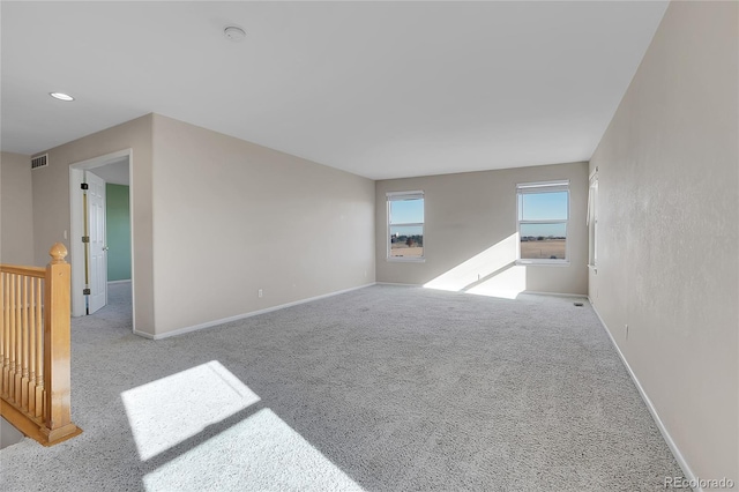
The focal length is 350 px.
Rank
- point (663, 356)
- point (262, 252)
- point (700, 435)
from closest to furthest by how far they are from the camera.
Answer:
point (700, 435), point (663, 356), point (262, 252)

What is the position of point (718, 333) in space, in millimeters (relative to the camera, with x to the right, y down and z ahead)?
(1339, 334, 1329)

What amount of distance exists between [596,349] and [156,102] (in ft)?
16.0

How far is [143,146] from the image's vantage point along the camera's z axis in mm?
3732

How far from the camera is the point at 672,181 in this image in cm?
185

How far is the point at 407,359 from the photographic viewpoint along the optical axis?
10.2 ft

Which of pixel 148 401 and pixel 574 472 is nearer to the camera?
pixel 574 472

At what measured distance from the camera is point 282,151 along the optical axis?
5.36 m

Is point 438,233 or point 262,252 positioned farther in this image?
point 438,233

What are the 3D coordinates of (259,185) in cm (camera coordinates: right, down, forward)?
(-158, -87, 496)

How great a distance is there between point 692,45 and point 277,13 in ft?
7.07

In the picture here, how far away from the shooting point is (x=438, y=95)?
128 inches

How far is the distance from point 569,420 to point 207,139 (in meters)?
4.49

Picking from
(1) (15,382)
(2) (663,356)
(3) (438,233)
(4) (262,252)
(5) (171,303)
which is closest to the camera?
(2) (663,356)

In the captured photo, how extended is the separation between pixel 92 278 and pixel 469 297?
593 centimetres

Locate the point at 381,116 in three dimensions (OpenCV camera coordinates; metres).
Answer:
(0.13, -1.42, 3.80)

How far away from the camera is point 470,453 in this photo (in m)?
1.76

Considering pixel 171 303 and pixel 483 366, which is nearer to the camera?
pixel 483 366

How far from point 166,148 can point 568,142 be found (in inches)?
201

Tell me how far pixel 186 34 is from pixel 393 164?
438 cm

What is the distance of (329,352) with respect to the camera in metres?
3.30

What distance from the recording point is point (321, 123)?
404 centimetres

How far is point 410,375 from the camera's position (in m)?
2.75
